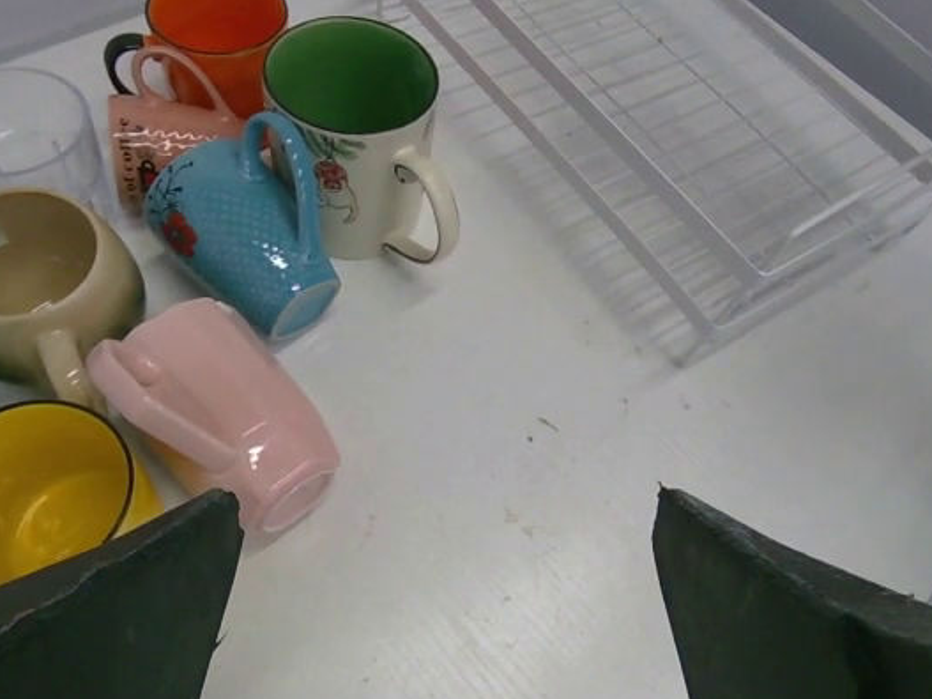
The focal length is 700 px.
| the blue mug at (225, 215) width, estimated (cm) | 11.2 |
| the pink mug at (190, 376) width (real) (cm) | 7.3 |
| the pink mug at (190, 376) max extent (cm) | 12.6 |
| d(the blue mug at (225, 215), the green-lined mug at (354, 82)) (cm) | 13.6 |
